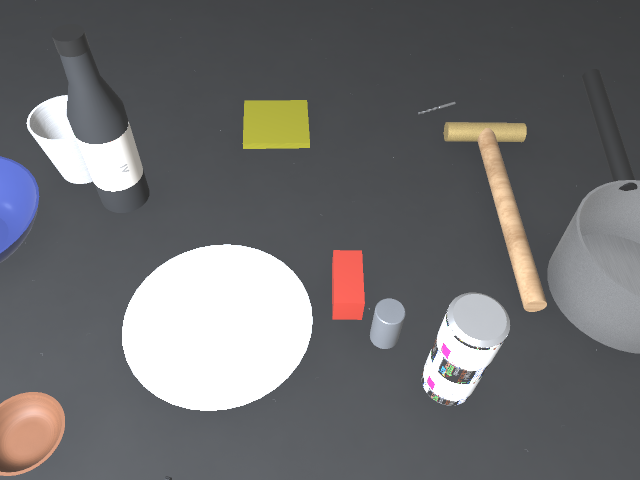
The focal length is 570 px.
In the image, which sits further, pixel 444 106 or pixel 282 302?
pixel 444 106

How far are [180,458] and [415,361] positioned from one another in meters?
0.252

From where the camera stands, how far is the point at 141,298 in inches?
23.86

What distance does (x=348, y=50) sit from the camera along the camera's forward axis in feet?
3.064

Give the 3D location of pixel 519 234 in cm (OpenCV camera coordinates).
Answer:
(23.7, -0.7, 67.2)

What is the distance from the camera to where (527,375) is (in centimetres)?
58.9

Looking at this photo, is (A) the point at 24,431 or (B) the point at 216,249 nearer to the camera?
(A) the point at 24,431

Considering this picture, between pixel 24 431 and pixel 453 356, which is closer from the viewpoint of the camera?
pixel 453 356

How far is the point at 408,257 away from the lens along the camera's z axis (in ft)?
2.224

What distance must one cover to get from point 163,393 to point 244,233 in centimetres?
22.4

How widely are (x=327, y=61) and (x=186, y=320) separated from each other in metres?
0.507

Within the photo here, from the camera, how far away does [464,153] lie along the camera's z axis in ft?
2.598

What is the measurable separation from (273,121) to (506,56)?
1.382ft

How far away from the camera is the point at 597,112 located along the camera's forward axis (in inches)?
27.07

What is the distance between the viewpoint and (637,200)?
65.5 centimetres

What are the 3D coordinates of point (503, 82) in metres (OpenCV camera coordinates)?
(0.290, -0.249, 0.895)

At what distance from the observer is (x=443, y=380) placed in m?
0.528
